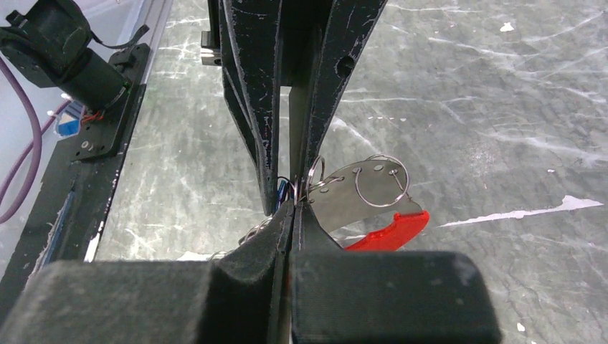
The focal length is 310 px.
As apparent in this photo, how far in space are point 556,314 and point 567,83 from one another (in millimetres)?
179

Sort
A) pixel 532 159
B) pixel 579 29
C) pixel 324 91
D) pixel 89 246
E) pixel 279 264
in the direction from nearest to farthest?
pixel 279 264
pixel 324 91
pixel 532 159
pixel 579 29
pixel 89 246

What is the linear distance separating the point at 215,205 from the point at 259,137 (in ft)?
0.588

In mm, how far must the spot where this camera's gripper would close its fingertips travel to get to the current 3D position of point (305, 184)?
13

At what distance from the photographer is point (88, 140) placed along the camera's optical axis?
39.5 centimetres

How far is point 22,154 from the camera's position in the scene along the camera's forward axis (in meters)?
0.431

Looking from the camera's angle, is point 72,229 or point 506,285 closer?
point 506,285

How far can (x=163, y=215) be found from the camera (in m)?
0.313

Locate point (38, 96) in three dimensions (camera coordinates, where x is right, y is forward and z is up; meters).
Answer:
(-0.448, 0.508, 0.123)

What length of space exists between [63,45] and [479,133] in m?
0.427

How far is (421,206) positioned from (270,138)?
0.488 ft

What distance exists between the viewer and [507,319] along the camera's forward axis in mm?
190

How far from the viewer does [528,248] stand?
20.4 centimetres

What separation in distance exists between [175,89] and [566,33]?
1.391ft

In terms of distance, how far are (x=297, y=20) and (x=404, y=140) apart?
16.6 cm

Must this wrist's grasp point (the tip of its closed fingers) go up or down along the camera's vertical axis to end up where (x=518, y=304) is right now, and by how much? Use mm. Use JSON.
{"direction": "down", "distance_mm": 65}

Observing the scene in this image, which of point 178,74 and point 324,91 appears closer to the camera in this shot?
point 324,91

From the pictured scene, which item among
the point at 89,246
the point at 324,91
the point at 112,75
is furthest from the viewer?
the point at 112,75

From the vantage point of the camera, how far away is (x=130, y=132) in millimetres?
394

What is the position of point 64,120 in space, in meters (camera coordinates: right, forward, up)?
(-0.356, 0.446, 0.072)

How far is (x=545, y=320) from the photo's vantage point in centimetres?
18.4

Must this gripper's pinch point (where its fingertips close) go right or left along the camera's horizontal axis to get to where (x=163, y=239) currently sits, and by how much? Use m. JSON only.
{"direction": "left", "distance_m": 0.135}

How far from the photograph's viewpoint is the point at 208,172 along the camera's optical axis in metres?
0.321

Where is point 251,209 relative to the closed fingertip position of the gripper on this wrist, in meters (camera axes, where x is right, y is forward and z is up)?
(-0.047, 0.135, -0.017)

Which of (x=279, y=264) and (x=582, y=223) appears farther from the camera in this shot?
(x=582, y=223)

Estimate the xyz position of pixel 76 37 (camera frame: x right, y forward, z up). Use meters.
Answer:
(-0.262, 0.346, 0.149)

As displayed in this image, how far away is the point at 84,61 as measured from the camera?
368mm
